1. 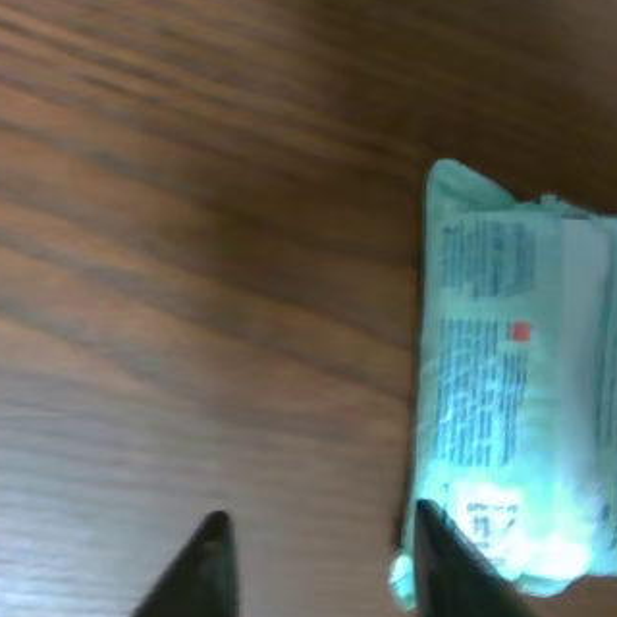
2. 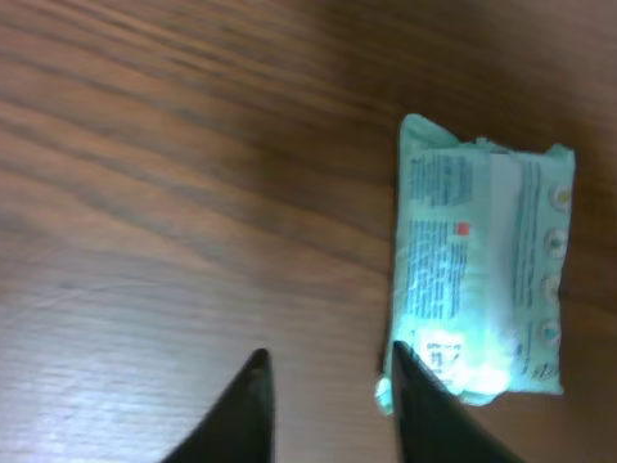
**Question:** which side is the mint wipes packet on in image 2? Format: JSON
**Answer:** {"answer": "right"}

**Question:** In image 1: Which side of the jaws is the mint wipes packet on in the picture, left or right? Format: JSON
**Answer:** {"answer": "right"}

